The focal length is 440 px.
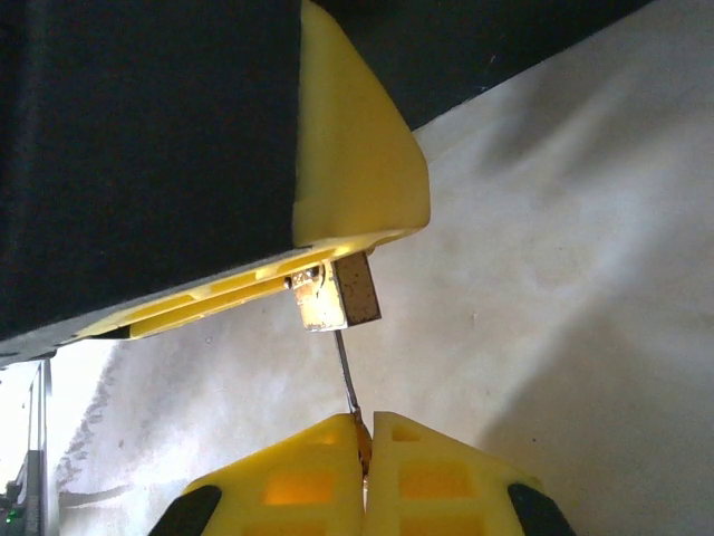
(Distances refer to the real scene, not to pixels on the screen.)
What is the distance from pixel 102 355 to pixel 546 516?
381 millimetres

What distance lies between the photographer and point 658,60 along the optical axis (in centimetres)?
8.8

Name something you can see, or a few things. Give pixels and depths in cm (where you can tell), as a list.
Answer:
- thin key (347, 374)
- small brass padlock (335, 293): 8.2 cm

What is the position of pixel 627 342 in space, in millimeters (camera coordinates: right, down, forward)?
(48, 12, 77)

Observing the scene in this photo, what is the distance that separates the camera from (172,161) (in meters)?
0.051

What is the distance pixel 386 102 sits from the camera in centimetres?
7.3

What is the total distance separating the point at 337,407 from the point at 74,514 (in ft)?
0.857

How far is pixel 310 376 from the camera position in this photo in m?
0.141

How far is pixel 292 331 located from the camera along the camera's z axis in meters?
0.156

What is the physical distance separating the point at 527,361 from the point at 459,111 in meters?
0.076

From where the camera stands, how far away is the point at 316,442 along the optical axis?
0.078 m

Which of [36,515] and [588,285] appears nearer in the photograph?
[588,285]

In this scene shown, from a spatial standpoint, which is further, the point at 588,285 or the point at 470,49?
the point at 470,49

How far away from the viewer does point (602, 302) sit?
8.2 cm

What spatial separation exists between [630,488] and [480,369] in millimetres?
34

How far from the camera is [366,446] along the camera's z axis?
7.7 centimetres

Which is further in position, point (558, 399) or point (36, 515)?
point (36, 515)

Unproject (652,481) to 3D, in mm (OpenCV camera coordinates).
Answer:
(46, 33, 68)
